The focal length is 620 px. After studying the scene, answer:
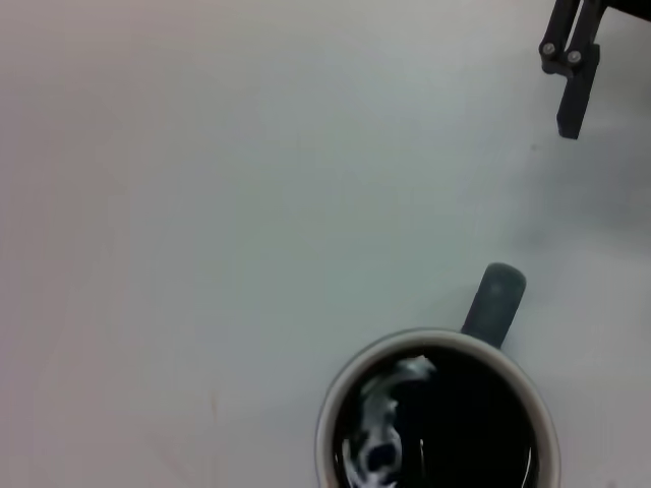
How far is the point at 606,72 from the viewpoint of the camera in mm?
323

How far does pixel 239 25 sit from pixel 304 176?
10.5cm

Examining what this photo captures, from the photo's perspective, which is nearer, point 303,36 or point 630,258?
point 630,258

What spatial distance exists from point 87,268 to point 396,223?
6.73 inches

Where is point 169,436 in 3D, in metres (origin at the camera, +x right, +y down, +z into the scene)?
(-0.075, 0.096, 0.313)

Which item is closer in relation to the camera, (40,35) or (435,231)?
(435,231)

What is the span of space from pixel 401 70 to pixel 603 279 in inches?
5.94

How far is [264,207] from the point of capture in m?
0.335

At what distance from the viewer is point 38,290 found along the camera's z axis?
346 mm

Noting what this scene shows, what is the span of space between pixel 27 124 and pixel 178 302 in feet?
0.492

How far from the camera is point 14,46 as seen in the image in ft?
1.284

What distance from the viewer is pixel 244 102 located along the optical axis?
0.354 m

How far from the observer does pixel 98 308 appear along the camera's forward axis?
1.106ft

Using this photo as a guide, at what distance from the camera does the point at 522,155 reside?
31.9cm

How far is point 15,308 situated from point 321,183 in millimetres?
183

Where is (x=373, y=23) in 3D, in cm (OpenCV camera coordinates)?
(3.1, -12.6, 35.3)

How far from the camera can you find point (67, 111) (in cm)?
37.3

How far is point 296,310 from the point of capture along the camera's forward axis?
0.318m

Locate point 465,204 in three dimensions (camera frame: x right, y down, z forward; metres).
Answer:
(0.075, -0.021, 0.317)

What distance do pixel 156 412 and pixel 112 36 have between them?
0.742 ft
